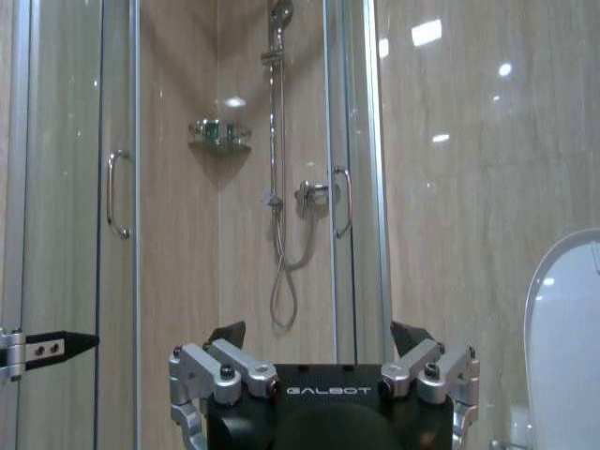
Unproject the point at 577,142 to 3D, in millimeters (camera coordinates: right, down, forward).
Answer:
(896, -208, 981)

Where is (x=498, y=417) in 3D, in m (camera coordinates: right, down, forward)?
(0.661, 0.480, 1.014)

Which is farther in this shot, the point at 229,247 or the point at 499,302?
the point at 229,247

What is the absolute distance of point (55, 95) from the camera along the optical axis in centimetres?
92.2

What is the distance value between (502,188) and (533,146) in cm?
13.9

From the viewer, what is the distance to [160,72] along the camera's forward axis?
4.290 feet

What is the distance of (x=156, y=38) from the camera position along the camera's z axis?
50.98 inches

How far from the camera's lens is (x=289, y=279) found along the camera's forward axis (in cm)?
137.6

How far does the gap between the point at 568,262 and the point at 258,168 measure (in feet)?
3.879

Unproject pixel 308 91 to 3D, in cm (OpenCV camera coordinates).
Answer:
(3.1, -47.2, 140.3)

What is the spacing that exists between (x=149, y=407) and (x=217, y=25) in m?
1.423

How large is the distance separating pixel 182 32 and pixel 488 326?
1.587m

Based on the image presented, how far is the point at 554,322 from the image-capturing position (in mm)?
769

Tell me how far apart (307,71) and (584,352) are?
1.225 m

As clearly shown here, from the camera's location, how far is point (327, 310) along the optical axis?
1.281 metres

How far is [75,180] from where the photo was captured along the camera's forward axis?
96.5 cm

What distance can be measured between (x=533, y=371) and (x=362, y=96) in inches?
36.62

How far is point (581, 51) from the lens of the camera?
0.992 metres

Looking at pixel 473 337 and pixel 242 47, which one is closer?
pixel 473 337

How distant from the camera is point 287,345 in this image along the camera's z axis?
53.46 inches

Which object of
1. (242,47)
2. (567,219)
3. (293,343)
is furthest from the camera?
(242,47)

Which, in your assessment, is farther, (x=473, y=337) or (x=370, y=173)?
(x=370, y=173)

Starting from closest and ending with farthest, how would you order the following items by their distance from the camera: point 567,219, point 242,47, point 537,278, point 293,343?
point 537,278, point 567,219, point 293,343, point 242,47
